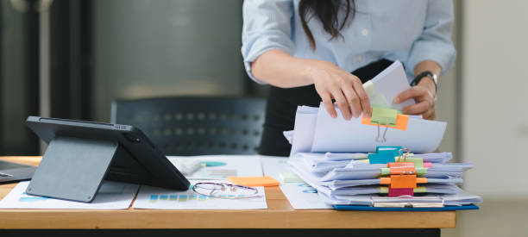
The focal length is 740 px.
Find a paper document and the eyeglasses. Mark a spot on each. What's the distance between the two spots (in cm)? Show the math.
Paper document: pixel (367, 134), depth ≈ 127.9 cm
Eyeglasses: pixel (225, 190), depth ≈ 125.2 cm
Difference in the image plane ≈ 26.3 cm
Depth difference = 127.9 − 125.2 = 2.7 cm
Straight-line distance = √(difference in the image plane² + depth difference²) = √(26.3² + 2.7²) = 26.4 cm
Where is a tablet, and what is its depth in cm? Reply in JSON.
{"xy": [97, 159], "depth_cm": 118.8}
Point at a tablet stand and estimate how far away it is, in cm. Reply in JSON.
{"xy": [72, 168], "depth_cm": 120.4}
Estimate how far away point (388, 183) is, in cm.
115.6
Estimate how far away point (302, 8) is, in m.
1.642
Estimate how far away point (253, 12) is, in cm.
163.4
